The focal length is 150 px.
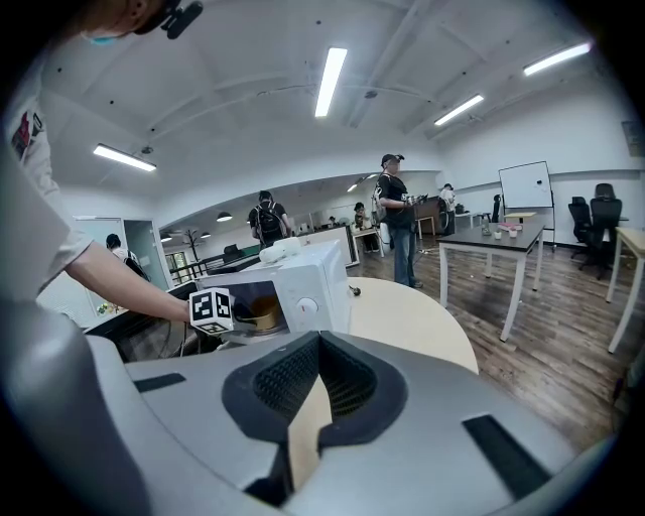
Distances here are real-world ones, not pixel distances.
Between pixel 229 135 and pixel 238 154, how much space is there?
59.3 centimetres

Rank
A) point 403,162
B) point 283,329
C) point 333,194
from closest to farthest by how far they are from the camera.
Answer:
point 283,329 → point 403,162 → point 333,194

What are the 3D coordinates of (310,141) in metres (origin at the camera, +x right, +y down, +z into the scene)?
(-0.213, -2.730, 3.097)

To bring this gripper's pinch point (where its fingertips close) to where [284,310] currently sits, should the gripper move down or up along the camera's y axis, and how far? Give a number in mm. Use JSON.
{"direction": "down", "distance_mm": 72}

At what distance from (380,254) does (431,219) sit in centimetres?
257.7

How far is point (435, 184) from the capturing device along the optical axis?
4.19m

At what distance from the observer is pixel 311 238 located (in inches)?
134.94

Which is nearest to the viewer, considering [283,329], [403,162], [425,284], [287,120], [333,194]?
[283,329]

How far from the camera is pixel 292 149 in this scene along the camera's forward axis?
3077 millimetres

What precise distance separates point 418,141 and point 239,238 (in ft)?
22.06

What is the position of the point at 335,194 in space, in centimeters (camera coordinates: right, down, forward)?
(53.2, -222.1, 512.5)

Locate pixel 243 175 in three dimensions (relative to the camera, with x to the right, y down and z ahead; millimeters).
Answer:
(-1734, -1842, 3010)

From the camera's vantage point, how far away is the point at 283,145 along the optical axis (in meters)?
3.02

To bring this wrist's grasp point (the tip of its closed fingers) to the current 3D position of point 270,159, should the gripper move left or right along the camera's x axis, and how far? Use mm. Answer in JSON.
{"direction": "left", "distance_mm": 1115}

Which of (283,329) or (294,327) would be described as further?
(283,329)

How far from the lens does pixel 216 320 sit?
0.24m

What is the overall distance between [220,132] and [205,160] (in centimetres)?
75.1

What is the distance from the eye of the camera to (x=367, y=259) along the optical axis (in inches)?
162.47

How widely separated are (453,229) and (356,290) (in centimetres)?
525.1

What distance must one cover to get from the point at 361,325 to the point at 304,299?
10.84 inches

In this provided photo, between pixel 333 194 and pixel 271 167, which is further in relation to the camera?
pixel 333 194

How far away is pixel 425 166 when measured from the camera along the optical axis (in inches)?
143.21

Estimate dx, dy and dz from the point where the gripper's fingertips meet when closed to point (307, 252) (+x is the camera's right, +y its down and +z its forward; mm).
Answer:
(-26, -66, 308)

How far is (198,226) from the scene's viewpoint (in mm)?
4323

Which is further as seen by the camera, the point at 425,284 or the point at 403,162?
the point at 403,162

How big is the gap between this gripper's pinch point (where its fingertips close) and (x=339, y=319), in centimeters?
25.6

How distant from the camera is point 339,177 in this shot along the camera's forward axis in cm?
354.4
